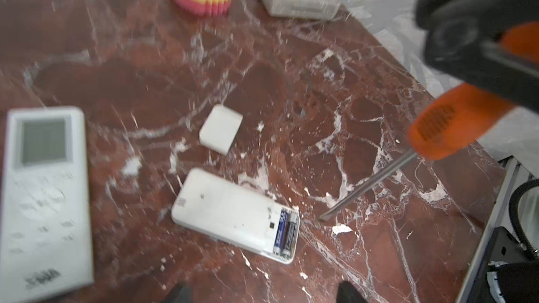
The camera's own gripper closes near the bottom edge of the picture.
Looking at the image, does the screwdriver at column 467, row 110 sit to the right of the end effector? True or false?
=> True.
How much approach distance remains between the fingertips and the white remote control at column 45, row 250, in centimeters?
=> It's 7 centimeters.
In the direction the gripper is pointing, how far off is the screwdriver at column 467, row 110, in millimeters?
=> Roughly 25 millimeters ahead of the tips.
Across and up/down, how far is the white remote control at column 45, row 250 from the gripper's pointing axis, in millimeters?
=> You'd move 163 millimeters left and 47 millimeters down.
